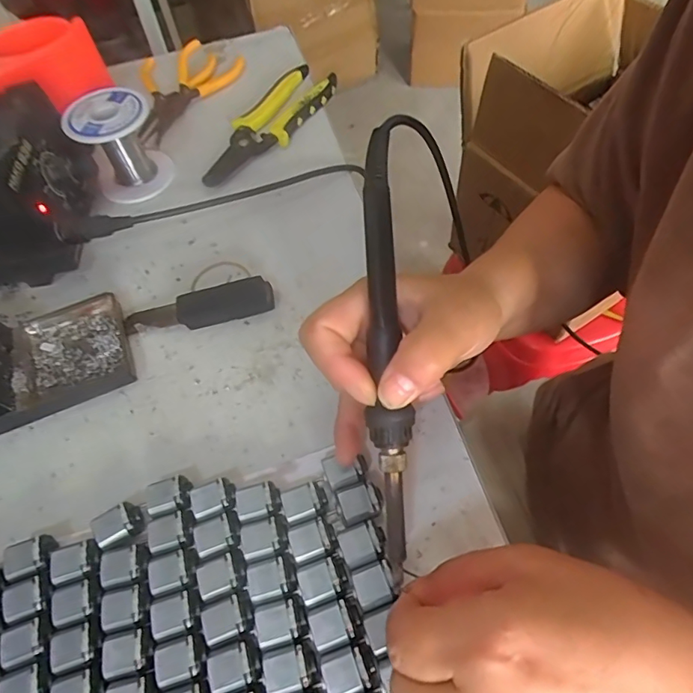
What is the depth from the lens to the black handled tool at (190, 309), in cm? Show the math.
Opposite edges: (124, 327), (273, 290)
Real size across the view ≈ 10.4 cm
Size in the image = √((273 − 124)² + (327 − 290)²) = 154 px
Focal length ≈ 500 px
Depth = focal length × real size / size in the image = 500 × 10.4 / 154 = 33.8 cm
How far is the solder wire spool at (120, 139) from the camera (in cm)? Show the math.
Opposite edges: (88, 93), (154, 197)
Real size across the view ≈ 10.1 cm
Size in the image = √((154 − 88)² + (197 − 93)²) = 123 px
Depth = focal length × real size / size in the image = 500 × 10.1 / 123 = 41.1 cm
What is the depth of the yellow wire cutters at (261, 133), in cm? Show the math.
Opposite edges: (209, 187), (331, 73)
Real size across the view ≈ 14.9 cm
Size in the image = √((331 − 209)² + (187 − 73)²) = 167 px
Depth = focal length × real size / size in the image = 500 × 14.9 / 167 = 44.6 cm
